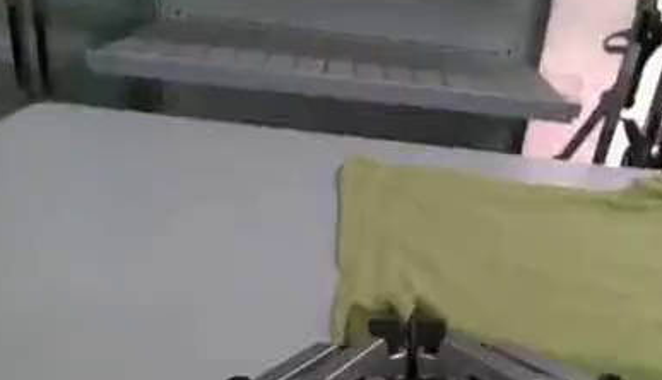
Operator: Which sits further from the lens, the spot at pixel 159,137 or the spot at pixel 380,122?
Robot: the spot at pixel 380,122
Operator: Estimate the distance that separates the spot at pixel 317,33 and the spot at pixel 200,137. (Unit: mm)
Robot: 860 mm
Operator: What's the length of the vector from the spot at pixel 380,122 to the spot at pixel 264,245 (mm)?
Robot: 1047 mm
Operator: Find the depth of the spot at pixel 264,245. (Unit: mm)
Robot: 376 mm
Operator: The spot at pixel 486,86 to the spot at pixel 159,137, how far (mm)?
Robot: 733 mm
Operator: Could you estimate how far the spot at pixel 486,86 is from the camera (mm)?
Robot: 1079 mm
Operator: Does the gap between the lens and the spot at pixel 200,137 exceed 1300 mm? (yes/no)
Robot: no
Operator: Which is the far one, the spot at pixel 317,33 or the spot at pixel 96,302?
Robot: the spot at pixel 317,33
